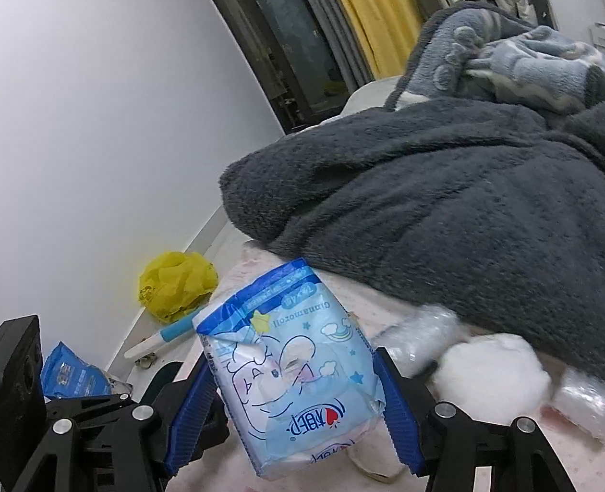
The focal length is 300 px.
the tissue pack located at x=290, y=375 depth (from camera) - 94 mm
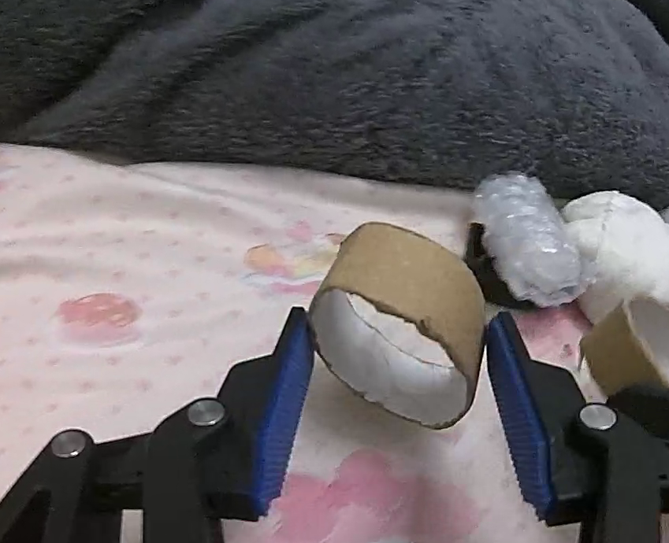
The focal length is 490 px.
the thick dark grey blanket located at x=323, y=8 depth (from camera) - 177 mm
